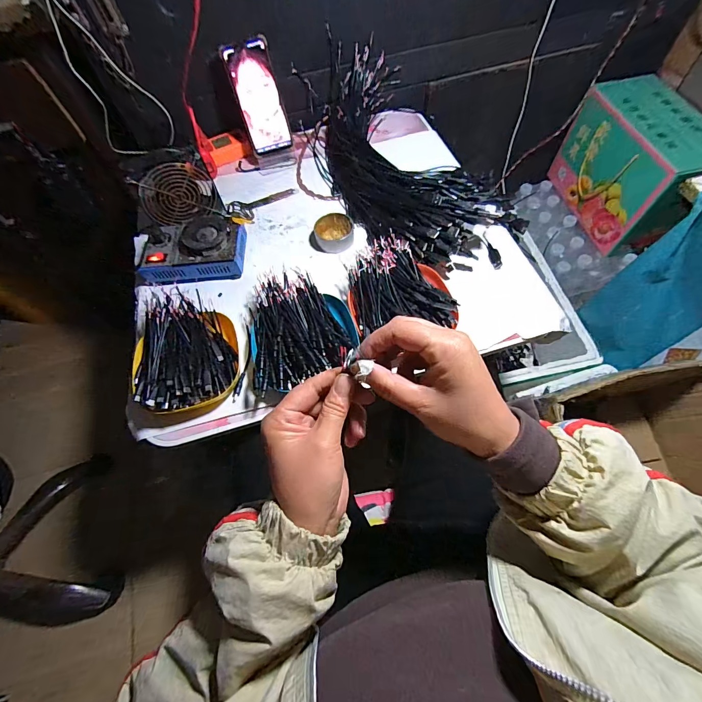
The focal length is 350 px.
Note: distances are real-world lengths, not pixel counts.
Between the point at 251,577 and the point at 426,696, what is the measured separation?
0.12 m

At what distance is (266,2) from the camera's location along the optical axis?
572 millimetres

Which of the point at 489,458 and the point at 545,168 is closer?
the point at 489,458

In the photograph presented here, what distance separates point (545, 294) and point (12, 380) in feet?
4.69

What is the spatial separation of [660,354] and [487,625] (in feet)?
2.35

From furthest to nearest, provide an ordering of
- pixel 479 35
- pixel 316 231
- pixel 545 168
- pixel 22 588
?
1. pixel 545 168
2. pixel 22 588
3. pixel 479 35
4. pixel 316 231

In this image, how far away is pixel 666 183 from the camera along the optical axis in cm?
69.6

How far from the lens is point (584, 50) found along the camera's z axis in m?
0.73

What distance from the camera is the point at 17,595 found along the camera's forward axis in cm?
75.2

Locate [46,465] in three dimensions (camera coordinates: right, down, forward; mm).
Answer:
(-1028, 387, 1182)

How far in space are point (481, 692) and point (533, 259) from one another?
90.0 centimetres

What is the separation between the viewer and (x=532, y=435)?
0.25 m

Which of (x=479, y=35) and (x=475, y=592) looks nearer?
(x=475, y=592)

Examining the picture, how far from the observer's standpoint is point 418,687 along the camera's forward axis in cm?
19.9

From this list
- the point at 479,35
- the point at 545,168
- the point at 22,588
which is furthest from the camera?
the point at 545,168

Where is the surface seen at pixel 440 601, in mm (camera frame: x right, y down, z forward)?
(66, 185, 259)

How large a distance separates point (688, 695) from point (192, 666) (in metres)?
0.28

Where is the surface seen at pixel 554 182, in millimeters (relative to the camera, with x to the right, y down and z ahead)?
(570, -471, 979)

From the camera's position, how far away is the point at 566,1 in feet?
2.09

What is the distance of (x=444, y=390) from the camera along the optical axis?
24.7 centimetres

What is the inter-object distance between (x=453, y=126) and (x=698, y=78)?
0.50 m

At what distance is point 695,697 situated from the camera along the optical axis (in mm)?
158
